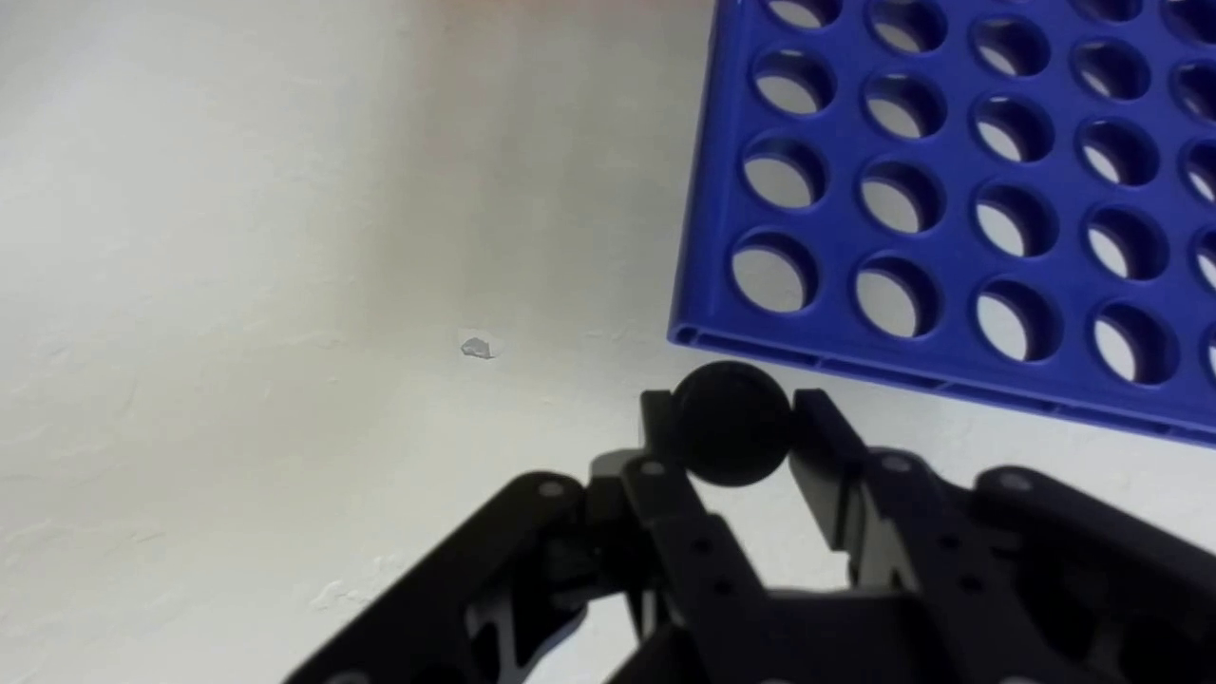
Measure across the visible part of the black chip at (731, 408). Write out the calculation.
Real size ≈ 3.0 cm
Edges: (731, 361), (731, 486)
Size in pixels = 486 - 361 = 125 px
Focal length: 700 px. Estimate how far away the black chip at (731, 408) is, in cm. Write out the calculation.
Depth = focal length · real size / size in pixels = 700 · 3.0 / 125 = 16.8 cm
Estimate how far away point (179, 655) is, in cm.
25.7
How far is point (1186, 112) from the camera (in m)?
0.218
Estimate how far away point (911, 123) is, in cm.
21.6
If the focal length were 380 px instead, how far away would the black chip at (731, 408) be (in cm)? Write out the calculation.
Depth = focal length · real size / size in pixels = 380 · 3.0 / 125 = 9.1 cm
